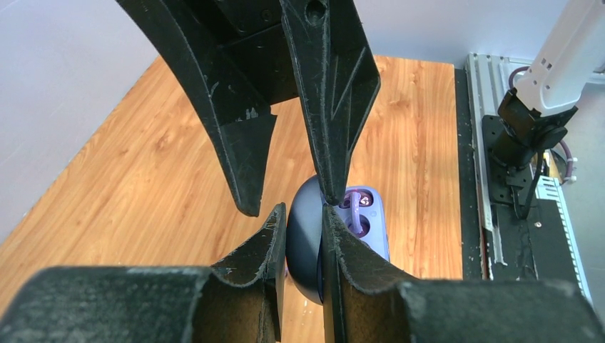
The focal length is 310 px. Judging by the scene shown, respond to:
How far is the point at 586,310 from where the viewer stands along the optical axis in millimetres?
32

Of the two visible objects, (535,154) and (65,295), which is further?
(535,154)

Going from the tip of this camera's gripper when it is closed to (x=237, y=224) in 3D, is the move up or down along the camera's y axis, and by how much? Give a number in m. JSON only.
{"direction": "down", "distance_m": 0.063}

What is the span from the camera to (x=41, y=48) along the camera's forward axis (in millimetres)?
496

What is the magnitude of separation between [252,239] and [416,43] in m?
0.77

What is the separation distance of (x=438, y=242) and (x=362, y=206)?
1.218 feet

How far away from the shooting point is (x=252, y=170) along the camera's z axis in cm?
15.8

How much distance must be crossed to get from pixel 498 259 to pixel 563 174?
223 millimetres

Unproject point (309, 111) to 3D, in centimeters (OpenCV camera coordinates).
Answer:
(0.1, -2.7, 13.3)

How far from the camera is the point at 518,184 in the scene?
0.51 meters

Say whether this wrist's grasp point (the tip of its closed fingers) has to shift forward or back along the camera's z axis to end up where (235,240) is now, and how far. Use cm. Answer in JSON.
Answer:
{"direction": "forward", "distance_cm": 33.1}

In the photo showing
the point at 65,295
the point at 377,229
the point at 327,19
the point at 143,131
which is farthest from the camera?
the point at 143,131

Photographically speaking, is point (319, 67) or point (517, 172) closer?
point (319, 67)

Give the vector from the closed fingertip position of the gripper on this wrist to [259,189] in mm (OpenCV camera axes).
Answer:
(-24, -10, 10)

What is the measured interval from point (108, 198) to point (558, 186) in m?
0.77

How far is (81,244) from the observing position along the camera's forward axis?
1.581ft

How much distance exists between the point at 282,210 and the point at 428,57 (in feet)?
2.51

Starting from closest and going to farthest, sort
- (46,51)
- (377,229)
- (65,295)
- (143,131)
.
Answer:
(65,295) → (377,229) → (46,51) → (143,131)

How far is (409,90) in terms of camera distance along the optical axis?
0.67 metres

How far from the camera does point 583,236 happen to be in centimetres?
46.7

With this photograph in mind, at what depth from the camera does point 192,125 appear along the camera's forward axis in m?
0.62

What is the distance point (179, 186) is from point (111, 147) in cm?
18.1

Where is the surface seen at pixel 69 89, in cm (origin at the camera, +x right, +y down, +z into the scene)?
(-43.2, -15.3, 55.3)

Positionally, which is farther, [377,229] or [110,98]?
[110,98]

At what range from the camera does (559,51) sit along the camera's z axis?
364 millimetres

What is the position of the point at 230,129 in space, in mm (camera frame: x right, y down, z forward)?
(-38, -22, 151)

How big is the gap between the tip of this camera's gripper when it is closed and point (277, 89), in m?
0.08
